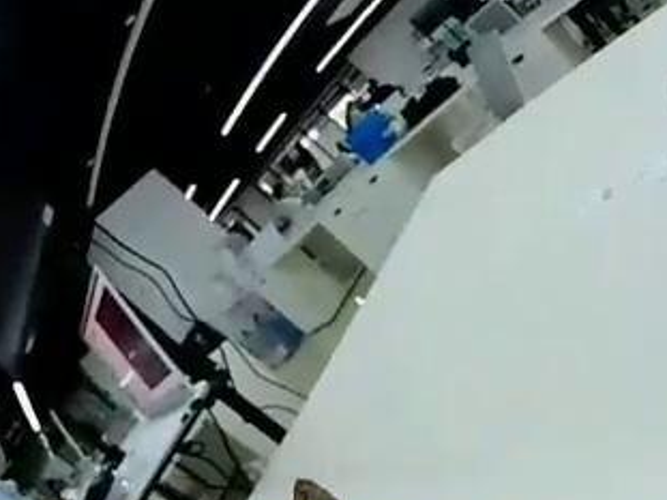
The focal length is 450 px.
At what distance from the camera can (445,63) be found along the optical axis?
210.91 inches

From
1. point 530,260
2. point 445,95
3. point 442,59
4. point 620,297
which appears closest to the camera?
point 620,297

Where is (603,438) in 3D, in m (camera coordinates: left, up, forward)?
(-0.154, -0.100, 0.207)

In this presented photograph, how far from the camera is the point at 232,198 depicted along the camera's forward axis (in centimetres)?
545.3

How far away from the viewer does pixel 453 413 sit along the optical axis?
0.349m

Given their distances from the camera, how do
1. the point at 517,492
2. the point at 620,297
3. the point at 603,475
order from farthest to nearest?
the point at 620,297, the point at 517,492, the point at 603,475

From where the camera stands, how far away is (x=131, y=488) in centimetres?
56.1

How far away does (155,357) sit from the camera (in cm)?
65.5

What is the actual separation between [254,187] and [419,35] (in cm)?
289.1

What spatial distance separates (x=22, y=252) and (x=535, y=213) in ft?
2.261

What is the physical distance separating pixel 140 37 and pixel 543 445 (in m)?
3.619

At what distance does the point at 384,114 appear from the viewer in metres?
2.765

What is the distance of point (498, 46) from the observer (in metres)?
1.762

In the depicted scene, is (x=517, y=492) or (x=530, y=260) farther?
(x=530, y=260)

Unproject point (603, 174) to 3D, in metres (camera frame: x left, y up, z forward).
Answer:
(-0.290, 0.092, 0.428)

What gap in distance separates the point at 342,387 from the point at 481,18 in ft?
12.792

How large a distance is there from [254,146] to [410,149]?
10.679 ft

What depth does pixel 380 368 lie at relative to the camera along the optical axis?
0.537 meters

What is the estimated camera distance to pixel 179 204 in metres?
4.806

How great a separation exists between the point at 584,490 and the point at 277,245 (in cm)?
377.1

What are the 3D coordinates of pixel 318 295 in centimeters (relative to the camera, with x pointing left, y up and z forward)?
(13.1, -39.0, 393.4)

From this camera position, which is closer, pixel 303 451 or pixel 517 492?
pixel 517 492
